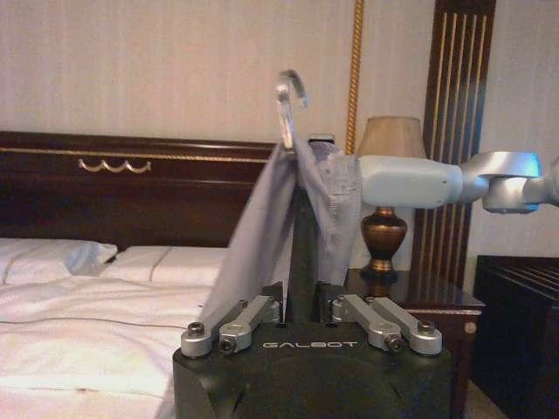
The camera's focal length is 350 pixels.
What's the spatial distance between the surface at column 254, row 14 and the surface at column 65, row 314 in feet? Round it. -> ~5 ft
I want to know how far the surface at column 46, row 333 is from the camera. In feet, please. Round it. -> ~3 ft
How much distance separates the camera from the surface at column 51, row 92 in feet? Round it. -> ~5 ft
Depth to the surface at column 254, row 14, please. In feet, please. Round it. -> ~6 ft
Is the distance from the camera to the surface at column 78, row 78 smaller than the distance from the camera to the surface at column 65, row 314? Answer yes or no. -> No
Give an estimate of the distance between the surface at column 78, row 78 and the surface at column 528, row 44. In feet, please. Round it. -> ~7 ft
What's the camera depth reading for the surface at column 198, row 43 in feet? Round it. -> ~6 ft
